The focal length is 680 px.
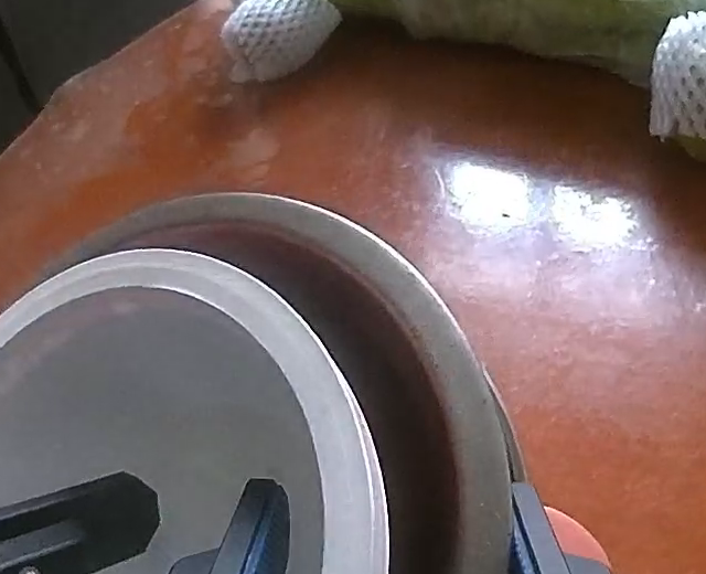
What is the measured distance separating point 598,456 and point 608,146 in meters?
0.161

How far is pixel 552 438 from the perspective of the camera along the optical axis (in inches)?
7.88

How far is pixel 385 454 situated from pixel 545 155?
22.3cm

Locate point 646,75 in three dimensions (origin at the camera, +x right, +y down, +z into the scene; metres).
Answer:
(0.147, -0.109, 0.311)

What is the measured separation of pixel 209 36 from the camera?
468 mm

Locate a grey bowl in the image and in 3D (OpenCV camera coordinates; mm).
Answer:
(463,396), at (18, 18, 110)

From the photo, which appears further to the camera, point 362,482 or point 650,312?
point 650,312

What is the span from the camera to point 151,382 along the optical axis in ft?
0.483

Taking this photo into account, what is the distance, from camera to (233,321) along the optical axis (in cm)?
12.1

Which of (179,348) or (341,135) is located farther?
(341,135)

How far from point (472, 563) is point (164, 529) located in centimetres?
8.4

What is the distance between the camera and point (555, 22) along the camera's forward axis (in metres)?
0.318

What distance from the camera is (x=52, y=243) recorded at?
325 millimetres

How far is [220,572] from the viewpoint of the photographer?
0.090 m

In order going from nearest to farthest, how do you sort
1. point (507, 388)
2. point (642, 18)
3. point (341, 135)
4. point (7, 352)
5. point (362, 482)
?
point (362, 482) → point (7, 352) → point (507, 388) → point (642, 18) → point (341, 135)

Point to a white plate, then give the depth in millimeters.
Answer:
(140,385), 147 millimeters

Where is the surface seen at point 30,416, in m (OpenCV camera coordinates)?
(-0.074, 0.029, 0.142)

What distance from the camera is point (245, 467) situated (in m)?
0.146

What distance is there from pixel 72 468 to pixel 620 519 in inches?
5.83
